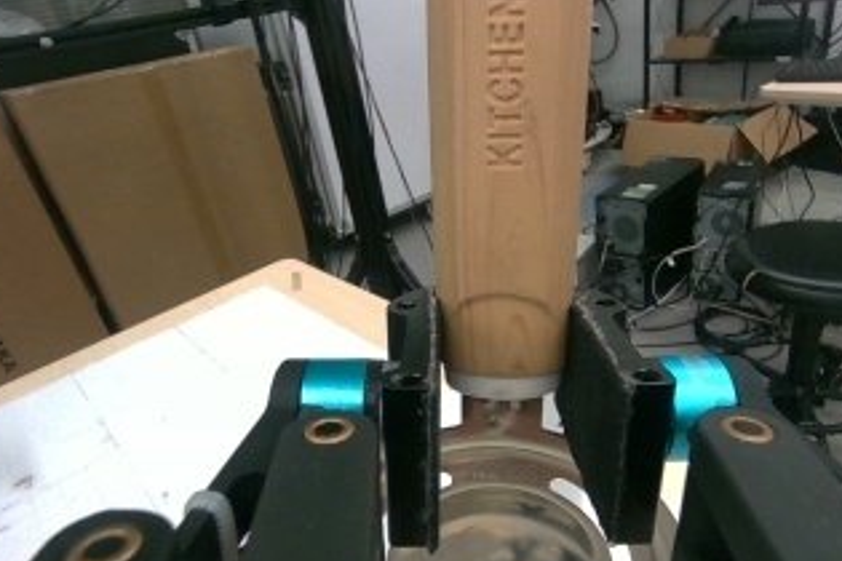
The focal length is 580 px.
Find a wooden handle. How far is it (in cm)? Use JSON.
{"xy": [509, 41], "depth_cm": 8.7}
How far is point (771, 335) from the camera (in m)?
1.609
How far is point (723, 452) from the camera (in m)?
0.063
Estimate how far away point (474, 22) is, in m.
0.087
